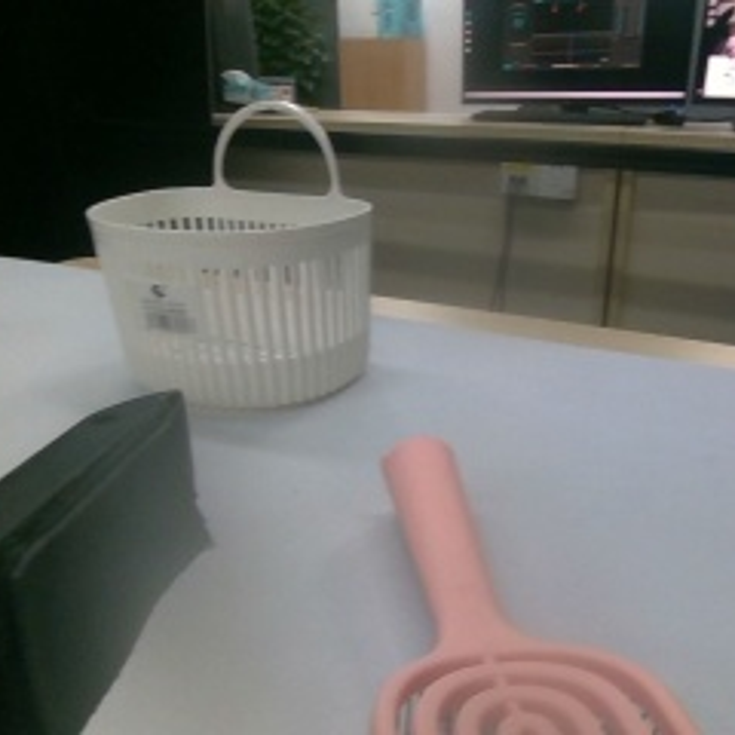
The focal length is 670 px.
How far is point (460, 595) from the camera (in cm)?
20.2
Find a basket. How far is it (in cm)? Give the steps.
Position in the image: (234, 301)
Edges: (111, 297), (368, 228)
Apparent size = sqrt((368 - 111)^2 + (297 - 228)^2) = 266 px
Physical size ≈ 14.3 cm
Distance from the camera = focal length * physical size / apparent size = 670 * 14.3 / 266 = 36.0 cm
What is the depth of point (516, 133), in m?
1.432
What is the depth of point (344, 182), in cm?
168.2
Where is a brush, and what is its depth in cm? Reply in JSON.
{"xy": [445, 552], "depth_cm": 21.7}
